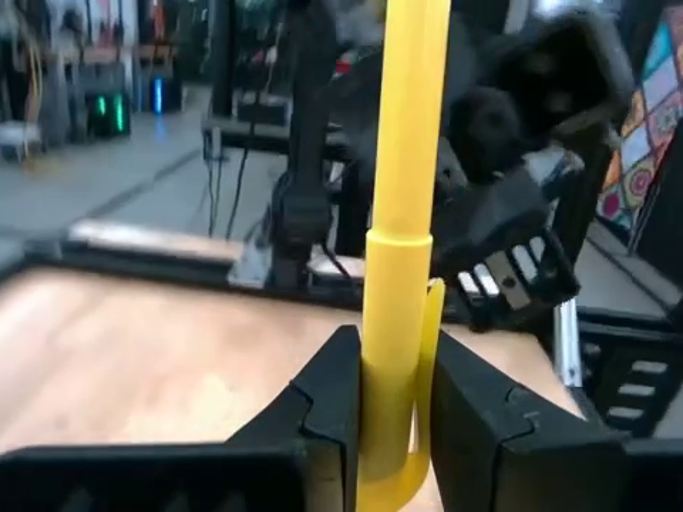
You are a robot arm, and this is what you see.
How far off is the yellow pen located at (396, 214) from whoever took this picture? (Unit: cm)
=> around 7.9 cm
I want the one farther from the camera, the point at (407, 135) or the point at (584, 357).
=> the point at (584, 357)
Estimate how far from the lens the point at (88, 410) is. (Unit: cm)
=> around 42.8 cm
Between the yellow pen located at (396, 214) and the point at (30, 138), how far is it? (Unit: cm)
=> around 498.3 cm
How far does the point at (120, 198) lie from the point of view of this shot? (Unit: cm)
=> around 338.3 cm
